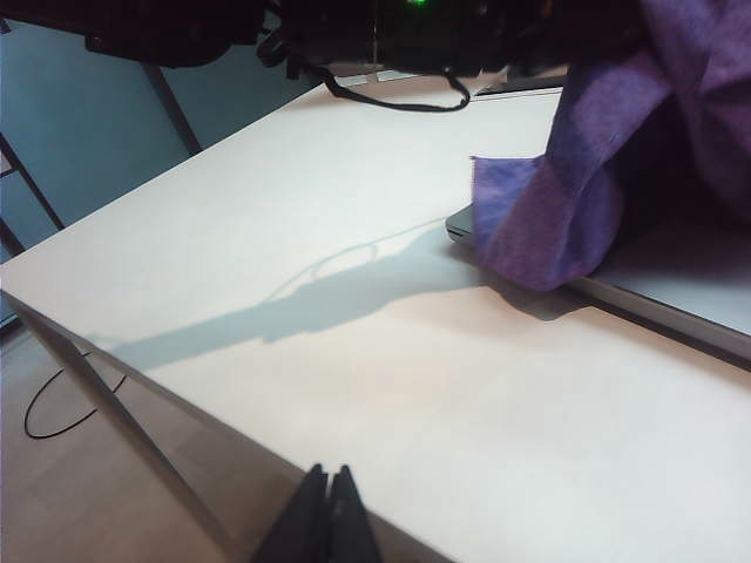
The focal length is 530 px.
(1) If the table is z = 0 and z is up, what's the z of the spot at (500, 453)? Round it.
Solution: 0 inches.
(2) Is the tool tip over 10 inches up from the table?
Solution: No.
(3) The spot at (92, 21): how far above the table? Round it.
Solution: 9 inches.
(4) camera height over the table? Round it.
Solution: 8 inches.
